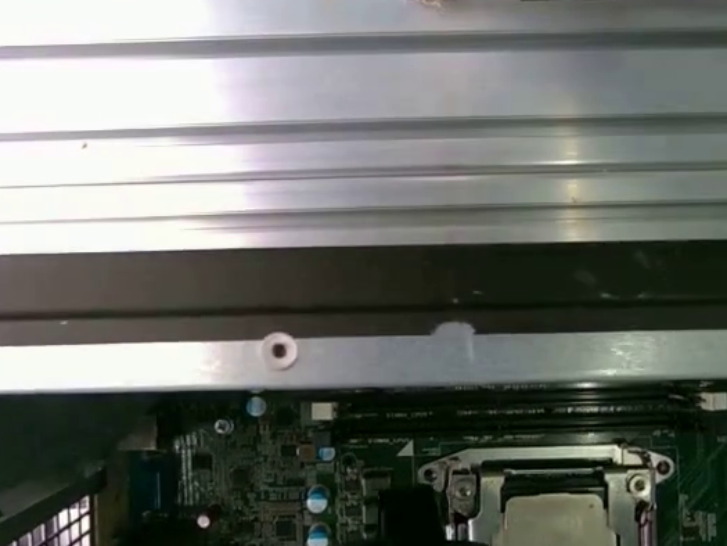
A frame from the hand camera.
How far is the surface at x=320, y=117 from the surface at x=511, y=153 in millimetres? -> roughly 89 mm
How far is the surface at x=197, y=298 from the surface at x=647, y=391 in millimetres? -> roughly 201 mm
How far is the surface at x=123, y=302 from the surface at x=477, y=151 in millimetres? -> roughly 210 mm
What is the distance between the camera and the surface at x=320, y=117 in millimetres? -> roughly 254 mm
